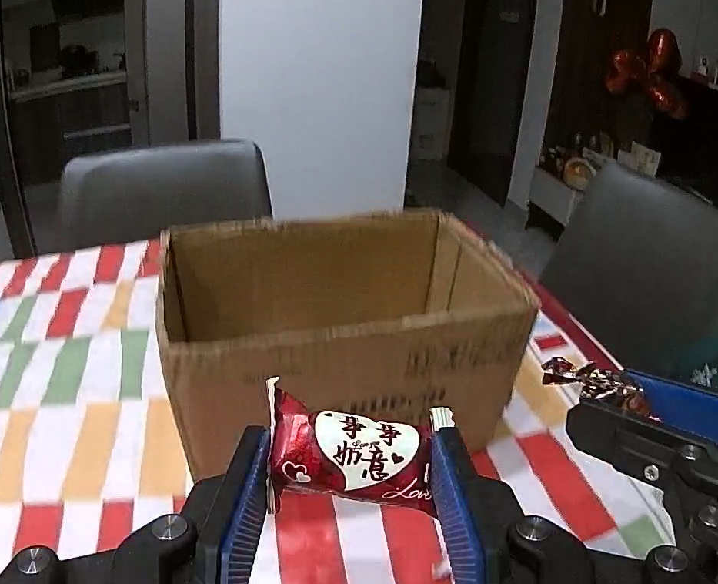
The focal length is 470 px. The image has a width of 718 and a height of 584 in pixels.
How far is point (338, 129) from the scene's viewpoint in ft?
4.606

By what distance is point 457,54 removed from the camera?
3257mm

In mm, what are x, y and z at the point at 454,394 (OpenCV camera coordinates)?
(64, 67, 305)

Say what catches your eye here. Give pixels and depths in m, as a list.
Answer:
- red candy (353, 459): 0.111 m
- cardboard box (349, 347): 0.254 m

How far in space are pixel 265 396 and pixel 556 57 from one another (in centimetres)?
259.6

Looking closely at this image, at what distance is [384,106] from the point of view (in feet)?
4.596

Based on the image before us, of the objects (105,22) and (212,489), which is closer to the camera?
(212,489)

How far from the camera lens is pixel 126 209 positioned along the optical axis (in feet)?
2.366

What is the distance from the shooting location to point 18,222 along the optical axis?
4.338 ft

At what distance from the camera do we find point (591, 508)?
318mm

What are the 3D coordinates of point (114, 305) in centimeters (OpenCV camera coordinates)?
(-29.3, 1.3, 51.4)

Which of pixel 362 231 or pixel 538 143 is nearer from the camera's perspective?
pixel 362 231

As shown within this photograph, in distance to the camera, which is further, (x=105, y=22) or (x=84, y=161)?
(x=105, y=22)

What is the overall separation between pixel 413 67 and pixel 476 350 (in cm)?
129.9

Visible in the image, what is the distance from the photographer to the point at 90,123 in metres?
2.794

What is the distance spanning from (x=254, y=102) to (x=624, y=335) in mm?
1139

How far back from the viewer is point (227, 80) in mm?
1234

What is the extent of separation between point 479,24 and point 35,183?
343.0cm
